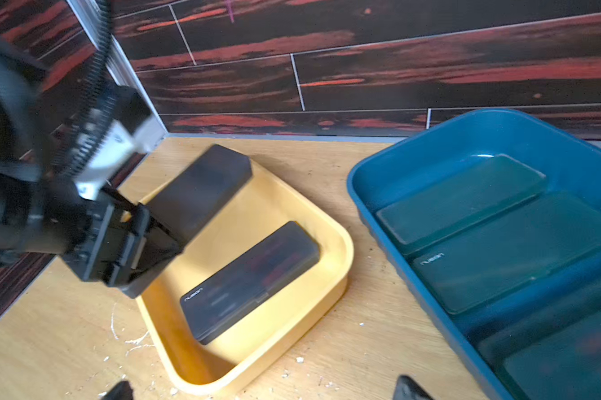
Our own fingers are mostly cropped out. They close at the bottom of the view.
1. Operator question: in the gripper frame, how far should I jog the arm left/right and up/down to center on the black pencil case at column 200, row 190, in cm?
left 6.9, then down 3.4
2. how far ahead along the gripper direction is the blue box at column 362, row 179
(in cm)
34.5
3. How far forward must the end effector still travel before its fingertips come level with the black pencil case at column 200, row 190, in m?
0.256
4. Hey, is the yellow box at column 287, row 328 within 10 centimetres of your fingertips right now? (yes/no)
no
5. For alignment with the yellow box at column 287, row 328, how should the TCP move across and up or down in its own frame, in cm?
right 2.6, then down 14.2
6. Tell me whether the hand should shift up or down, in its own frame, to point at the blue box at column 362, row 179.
down
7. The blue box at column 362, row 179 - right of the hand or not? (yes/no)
yes
